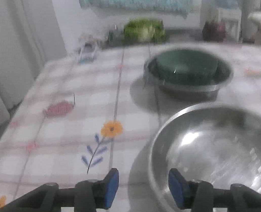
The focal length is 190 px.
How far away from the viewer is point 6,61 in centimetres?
119.7

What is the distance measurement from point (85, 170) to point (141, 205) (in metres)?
0.09

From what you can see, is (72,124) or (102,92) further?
(102,92)

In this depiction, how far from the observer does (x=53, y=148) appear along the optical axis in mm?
285

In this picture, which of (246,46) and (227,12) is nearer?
(246,46)

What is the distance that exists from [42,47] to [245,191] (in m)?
1.90

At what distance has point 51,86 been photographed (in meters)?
0.45

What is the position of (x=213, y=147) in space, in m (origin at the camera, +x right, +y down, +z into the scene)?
(0.115, 0.057, 0.240)

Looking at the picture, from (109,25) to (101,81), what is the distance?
1.87m

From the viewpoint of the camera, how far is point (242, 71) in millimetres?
395

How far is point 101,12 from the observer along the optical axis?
1.98 metres

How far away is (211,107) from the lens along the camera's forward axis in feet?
0.86

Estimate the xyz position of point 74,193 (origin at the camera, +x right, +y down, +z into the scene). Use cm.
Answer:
(-2.8, 4.3, 8.3)

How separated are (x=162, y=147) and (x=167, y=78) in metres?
0.14

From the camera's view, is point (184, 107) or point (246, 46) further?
point (246, 46)

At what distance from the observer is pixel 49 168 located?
254mm

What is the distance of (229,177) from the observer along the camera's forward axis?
0.20 metres
